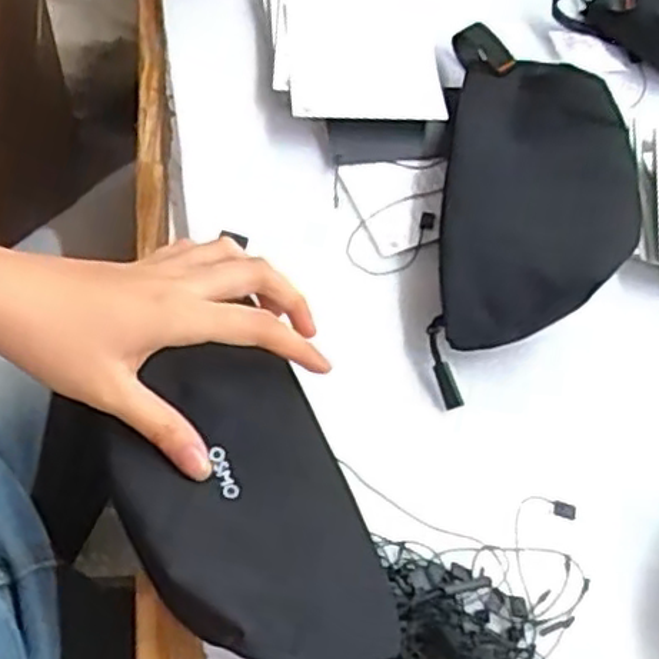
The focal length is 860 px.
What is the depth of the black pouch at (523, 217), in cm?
46.3
